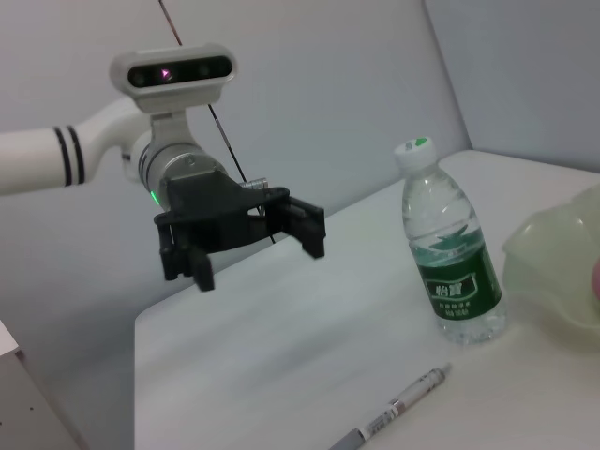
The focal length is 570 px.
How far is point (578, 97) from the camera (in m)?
0.67
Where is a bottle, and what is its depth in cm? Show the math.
Location: (442, 229)
Endpoints: (413, 141), (479, 341)
Size in pixels = √((479 − 413)² + (341 − 141)²) = 211 px
True size ≈ 17.7 cm
Depth = focal length × true size ÷ size in pixels = 570 × 17.7 ÷ 211 = 47.8 cm
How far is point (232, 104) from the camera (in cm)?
82.5
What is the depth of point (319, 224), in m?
0.38
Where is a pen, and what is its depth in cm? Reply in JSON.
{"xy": [417, 391], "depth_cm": 44.8}
